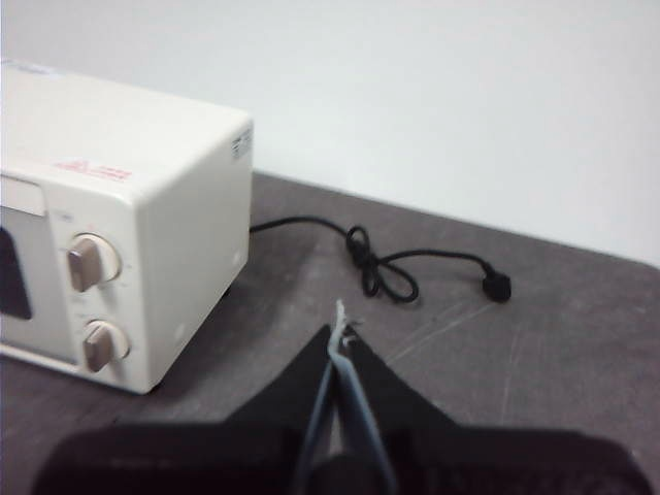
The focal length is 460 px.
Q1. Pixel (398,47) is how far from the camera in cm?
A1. 66.7

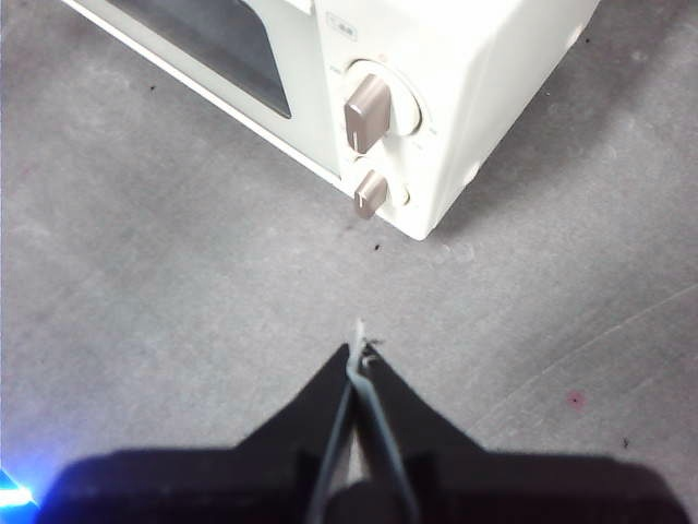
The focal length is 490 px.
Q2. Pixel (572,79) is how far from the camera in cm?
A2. 37.4

